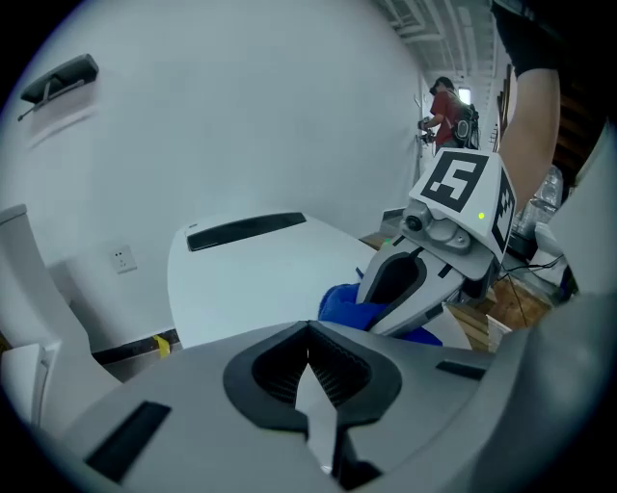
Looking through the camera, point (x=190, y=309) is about 145mm away.
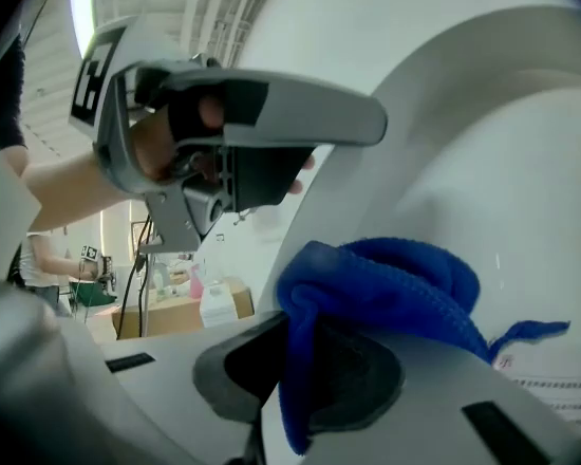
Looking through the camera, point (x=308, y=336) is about 91mm away.
